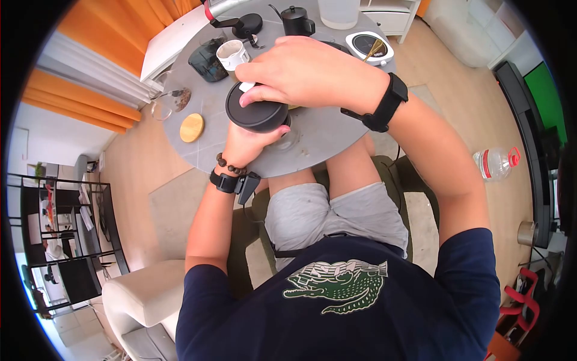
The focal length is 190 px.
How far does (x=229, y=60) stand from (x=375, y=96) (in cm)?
33.0

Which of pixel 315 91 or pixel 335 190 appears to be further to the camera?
pixel 335 190

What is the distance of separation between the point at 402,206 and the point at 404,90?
0.55 meters

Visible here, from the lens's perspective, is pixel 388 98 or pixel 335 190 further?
pixel 335 190

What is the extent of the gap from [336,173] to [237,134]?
1.090 feet

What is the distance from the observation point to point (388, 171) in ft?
1.89

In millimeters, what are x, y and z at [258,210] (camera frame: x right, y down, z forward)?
(-117, 80, 678)

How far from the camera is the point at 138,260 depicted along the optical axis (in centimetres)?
137.0

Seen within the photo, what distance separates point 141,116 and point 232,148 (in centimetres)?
194.7

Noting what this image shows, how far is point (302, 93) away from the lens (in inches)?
7.25

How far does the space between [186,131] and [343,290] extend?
534 millimetres

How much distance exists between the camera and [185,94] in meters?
0.46

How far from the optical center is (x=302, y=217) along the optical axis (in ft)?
1.72

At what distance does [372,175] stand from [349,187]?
7.6 centimetres

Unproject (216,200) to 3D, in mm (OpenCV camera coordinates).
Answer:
(-144, 22, 342)

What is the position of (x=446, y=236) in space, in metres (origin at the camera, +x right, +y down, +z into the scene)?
(0.229, 0.069, 0.192)

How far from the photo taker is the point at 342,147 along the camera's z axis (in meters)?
0.40

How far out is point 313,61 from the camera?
16.2cm

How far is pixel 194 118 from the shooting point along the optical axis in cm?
43.4

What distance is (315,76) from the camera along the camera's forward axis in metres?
0.17
